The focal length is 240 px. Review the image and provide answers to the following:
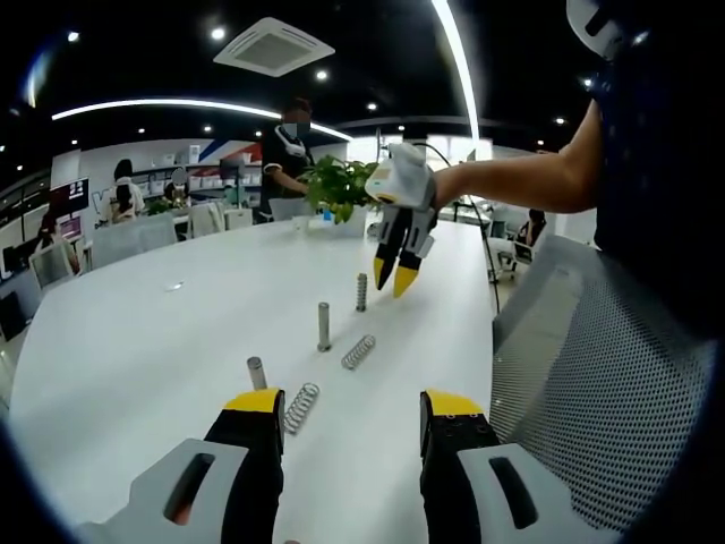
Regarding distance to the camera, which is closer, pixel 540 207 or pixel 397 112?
pixel 540 207

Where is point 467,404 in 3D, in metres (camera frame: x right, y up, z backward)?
(0.049, -0.056, -0.091)

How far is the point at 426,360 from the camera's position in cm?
25.8

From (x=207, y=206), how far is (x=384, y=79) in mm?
3170

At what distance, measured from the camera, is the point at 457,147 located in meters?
4.09

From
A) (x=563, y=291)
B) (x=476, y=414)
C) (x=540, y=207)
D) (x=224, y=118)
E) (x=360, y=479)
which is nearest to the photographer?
(x=476, y=414)

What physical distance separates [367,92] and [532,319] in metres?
4.38

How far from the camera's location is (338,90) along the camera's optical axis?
122.24 inches

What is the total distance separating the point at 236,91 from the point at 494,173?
4.33 m

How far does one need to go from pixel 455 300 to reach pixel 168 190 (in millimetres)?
4685

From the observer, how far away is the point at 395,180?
0.853ft

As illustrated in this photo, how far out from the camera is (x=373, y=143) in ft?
15.95

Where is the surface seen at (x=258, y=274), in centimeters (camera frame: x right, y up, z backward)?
(-22.3, 1.3, -50.2)

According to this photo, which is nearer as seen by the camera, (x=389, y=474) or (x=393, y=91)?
(x=389, y=474)

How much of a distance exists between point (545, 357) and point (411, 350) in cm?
16.8

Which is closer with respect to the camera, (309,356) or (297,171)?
(309,356)

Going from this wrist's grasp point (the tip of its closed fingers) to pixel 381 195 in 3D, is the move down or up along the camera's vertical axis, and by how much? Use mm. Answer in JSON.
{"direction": "up", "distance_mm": 162}

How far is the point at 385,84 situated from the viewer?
9.468ft

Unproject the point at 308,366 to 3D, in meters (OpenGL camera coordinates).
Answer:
(-0.054, -0.093, -0.243)

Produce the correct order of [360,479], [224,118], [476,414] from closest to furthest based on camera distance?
[476,414] < [360,479] < [224,118]

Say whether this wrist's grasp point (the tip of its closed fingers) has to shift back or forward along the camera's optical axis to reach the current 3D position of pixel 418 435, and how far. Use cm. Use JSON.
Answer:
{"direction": "forward", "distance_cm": 4.8}

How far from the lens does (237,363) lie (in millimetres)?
233

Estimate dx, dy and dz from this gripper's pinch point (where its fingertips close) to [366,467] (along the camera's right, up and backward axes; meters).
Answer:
(0.002, -0.078, -0.020)

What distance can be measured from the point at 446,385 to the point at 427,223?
0.648 feet

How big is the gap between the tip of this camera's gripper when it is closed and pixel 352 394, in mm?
106

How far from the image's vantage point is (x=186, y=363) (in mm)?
216

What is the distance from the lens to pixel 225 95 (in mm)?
2609
